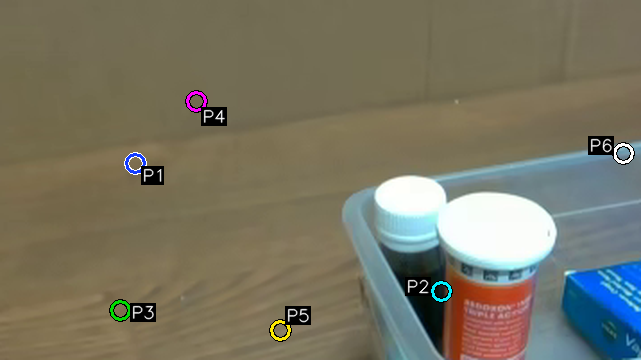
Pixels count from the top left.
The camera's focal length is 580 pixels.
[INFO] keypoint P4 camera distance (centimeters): 59.0
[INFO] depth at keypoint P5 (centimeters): 34.3
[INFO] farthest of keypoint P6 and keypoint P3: keypoint P3
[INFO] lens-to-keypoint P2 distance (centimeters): 25.6
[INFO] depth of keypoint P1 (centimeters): 55.8
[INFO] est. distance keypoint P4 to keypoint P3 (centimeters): 28.0
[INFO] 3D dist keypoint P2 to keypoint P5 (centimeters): 12.3
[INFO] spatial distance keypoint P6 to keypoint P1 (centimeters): 41.6
